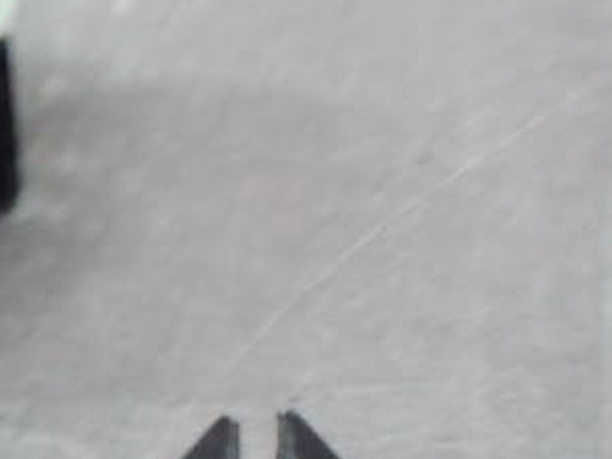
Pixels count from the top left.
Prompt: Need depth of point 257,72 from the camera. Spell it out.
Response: Four hundred ninety-one millimetres.

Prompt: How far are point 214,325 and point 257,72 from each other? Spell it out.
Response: One hundred eighty-two millimetres.

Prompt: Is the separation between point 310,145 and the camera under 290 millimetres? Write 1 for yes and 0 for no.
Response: 0

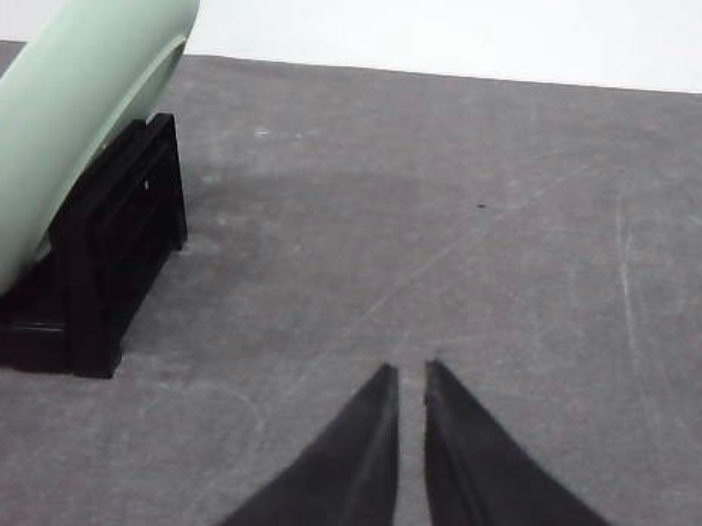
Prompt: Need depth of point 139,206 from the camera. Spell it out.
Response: Three hundred thirty-eight millimetres.

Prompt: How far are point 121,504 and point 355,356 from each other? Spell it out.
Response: One hundred sixteen millimetres.

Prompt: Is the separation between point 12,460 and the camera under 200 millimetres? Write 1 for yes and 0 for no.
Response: 0

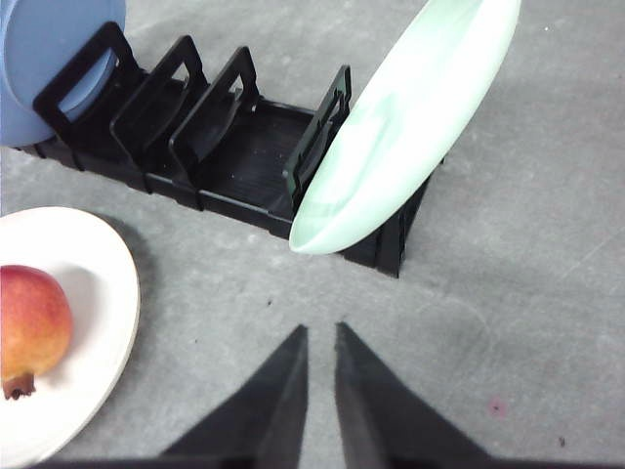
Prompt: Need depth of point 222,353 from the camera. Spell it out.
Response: Three hundred three millimetres.

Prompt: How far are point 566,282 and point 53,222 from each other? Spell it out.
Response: Three hundred eighty-two millimetres.

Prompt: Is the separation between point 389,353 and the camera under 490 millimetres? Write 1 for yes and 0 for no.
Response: 1

